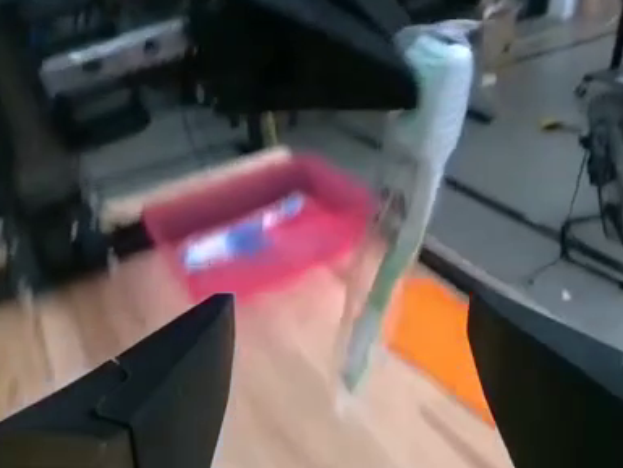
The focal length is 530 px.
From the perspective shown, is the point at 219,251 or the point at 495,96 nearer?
the point at 219,251

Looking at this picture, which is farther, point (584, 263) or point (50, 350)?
point (584, 263)

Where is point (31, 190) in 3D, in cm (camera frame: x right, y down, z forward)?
(-32.2, -5.1, 59.8)

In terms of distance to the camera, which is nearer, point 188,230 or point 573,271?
point 188,230

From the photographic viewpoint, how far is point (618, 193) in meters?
1.82

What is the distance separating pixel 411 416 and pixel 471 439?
51 mm

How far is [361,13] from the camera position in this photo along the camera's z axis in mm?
142

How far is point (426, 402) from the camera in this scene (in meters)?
0.46

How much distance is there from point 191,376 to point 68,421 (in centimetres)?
2.2

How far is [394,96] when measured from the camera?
0.451 ft

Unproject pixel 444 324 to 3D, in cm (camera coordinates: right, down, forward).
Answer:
(13.5, 9.2, 53.5)

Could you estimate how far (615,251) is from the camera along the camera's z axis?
2.03 metres

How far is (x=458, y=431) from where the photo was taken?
1.418 feet

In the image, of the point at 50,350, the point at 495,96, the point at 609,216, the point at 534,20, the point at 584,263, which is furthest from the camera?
the point at 534,20

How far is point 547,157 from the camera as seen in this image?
9.121ft

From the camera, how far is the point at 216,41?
172mm

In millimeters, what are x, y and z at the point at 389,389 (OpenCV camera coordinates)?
(70, 140, 475)

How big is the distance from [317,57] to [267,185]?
0.62m

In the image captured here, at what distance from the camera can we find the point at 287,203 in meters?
0.76

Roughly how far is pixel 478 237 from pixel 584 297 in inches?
19.86

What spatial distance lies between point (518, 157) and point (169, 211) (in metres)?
2.53

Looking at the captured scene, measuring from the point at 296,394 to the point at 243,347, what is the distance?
0.278 ft

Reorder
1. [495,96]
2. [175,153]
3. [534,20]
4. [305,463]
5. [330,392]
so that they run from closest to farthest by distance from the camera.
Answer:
1. [305,463]
2. [330,392]
3. [175,153]
4. [495,96]
5. [534,20]
